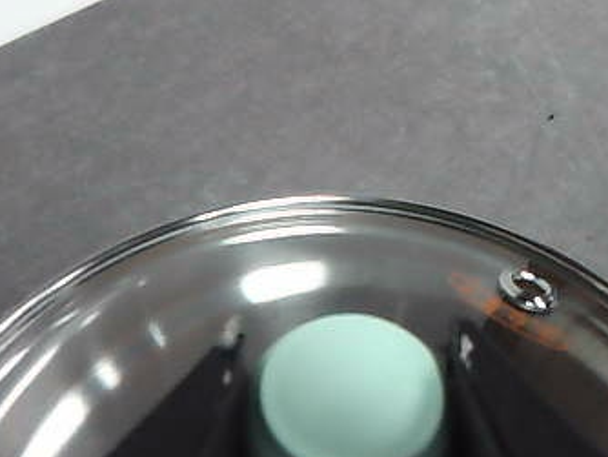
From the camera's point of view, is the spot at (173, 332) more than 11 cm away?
yep

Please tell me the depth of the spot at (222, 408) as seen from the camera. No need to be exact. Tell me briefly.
Depth: 10 cm.

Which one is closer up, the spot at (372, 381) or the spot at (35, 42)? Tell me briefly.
The spot at (372, 381), it seems.

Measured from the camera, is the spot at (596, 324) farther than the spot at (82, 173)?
nope

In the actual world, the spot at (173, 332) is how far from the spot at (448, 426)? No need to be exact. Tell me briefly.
Around 9 cm, point to point.

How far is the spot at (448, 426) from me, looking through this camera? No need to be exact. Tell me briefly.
Close to 11 cm.

